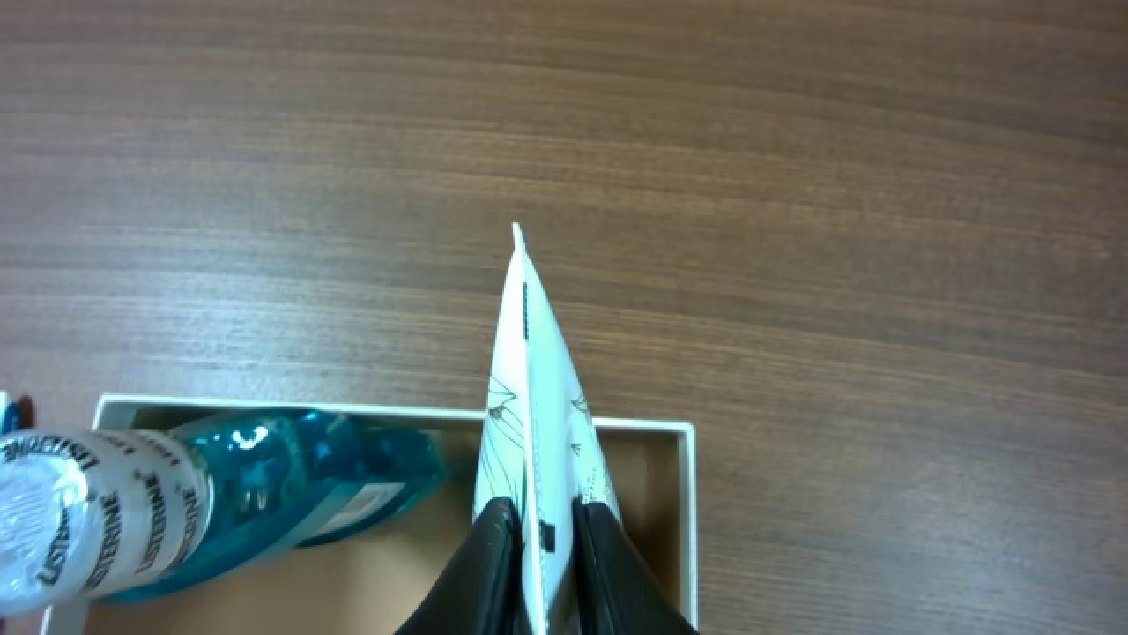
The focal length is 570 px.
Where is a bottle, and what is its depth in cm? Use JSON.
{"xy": [189, 501], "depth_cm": 12.1}
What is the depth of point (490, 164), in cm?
30.8
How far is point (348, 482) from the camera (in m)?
0.165
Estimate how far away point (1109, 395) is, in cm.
26.9
